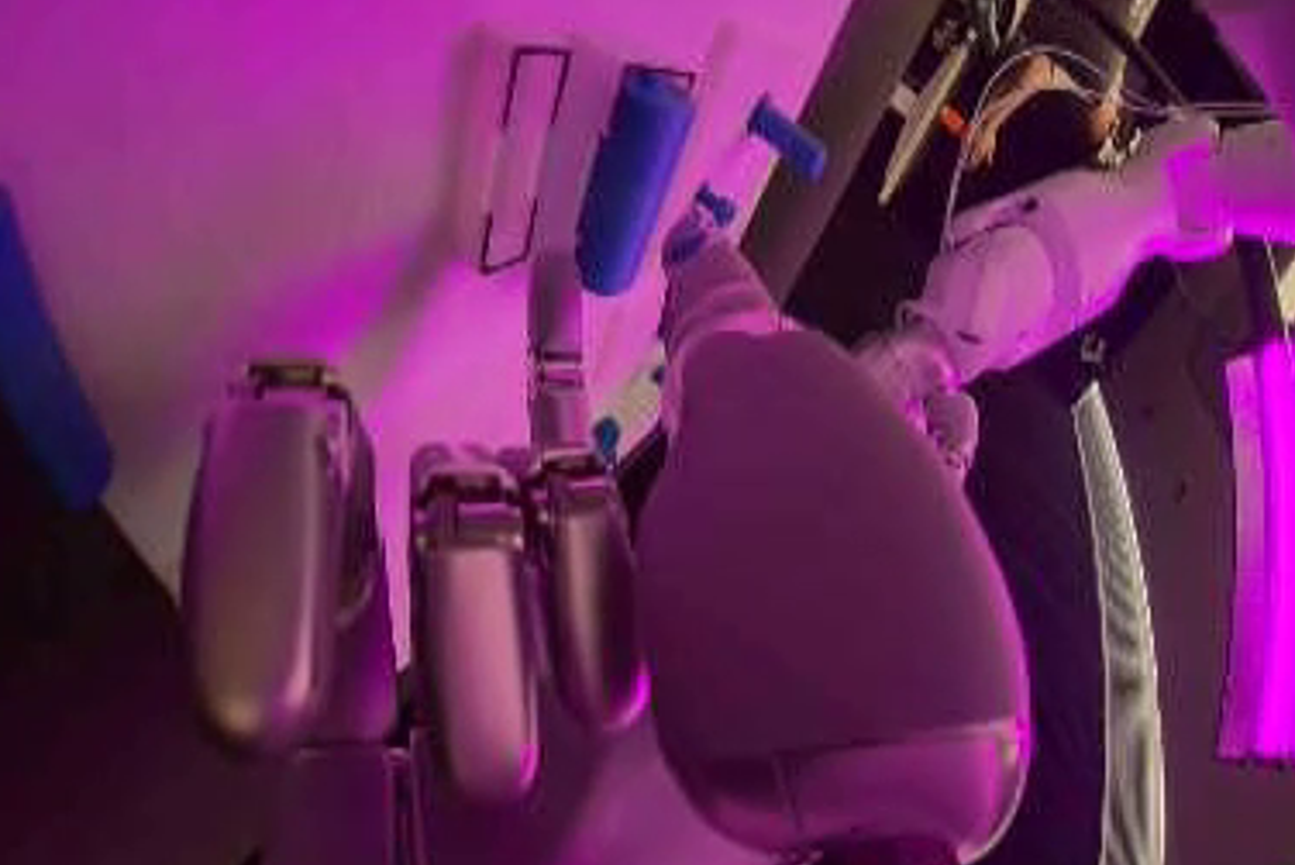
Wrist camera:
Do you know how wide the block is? 0.9 inches
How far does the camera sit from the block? 5.4 inches
